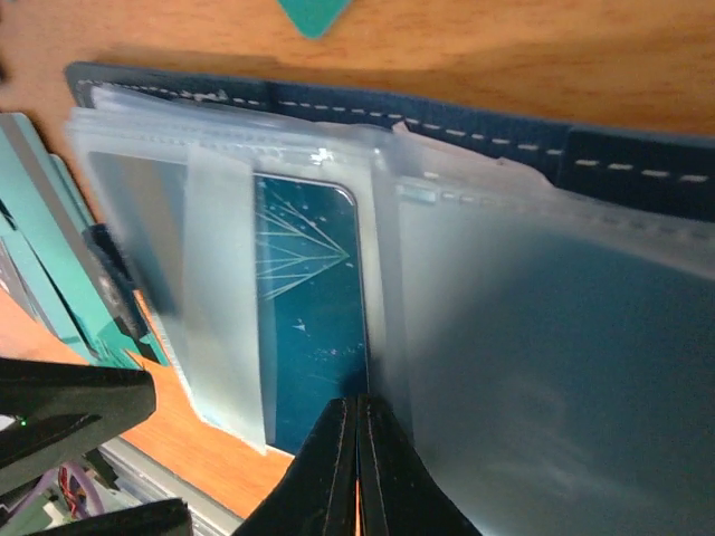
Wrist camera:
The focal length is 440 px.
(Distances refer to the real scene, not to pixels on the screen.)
A straight line from pixel <631, 69> to pixel <563, 102> would be 0.3 inches long.
The Euclidean distance from pixel <353, 213> to pixel <451, 477> measures 2.1 inches.
The range from the camera to pixel <68, 68> is 3.6 inches.
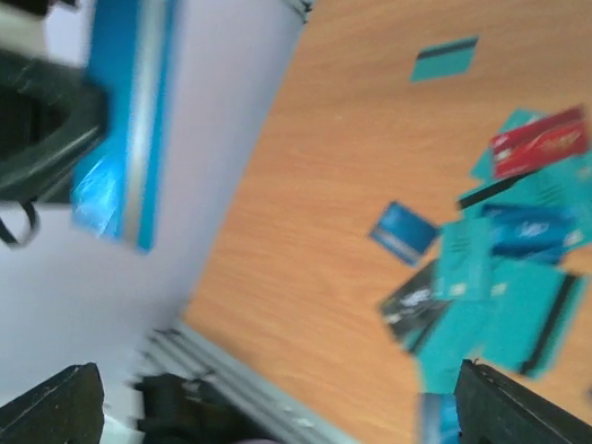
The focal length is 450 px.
A straight line from pixel <198, 292> to pixel <271, 223> would be 7.5 inches long.
The Euclidean distance from pixel <52, 48> to pixel <185, 104> measures 9.1 inches.
The range from the camera to pixel <10, 287> is 26.1 inches.
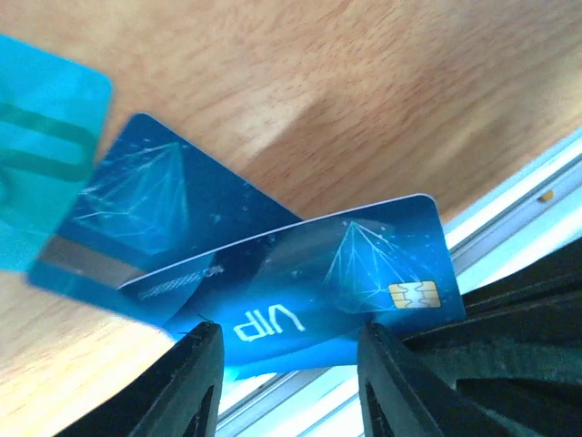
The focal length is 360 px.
A straight line from pixel <431, 257> to pixel <126, 123> would be 3.1 inches long.
The Euclidean distance from pixel <175, 134> to pixel <390, 405> measures 3.1 inches.
The range from the camera to pixel <390, 405> is 2.9 inches.
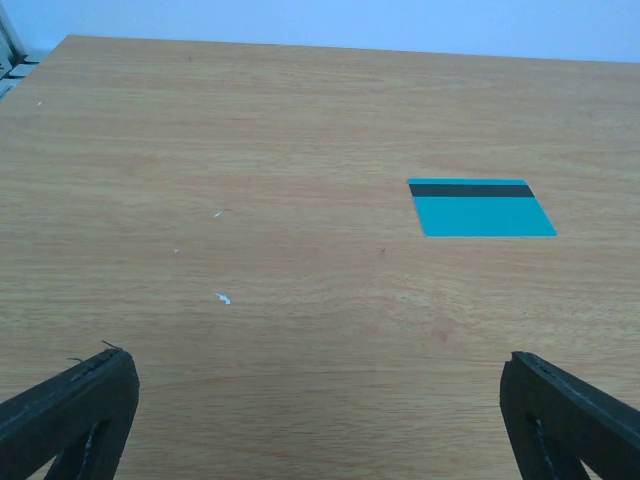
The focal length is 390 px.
A straight line from pixel <16, 427> to pixel <95, 95> would be 13.4 inches long.
The Euclidean distance from pixel <566, 432> to pixel <446, 434> measures 4.2 inches.
The range from the camera to pixel <95, 95> is 13.0 inches.
